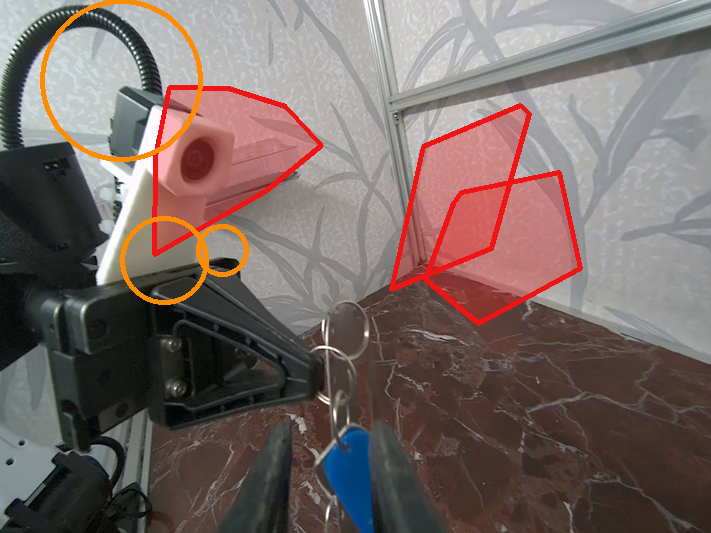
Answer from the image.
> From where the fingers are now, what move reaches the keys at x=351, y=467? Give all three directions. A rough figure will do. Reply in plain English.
1 centimetre right, 2 centimetres down and 0 centimetres forward to get there.
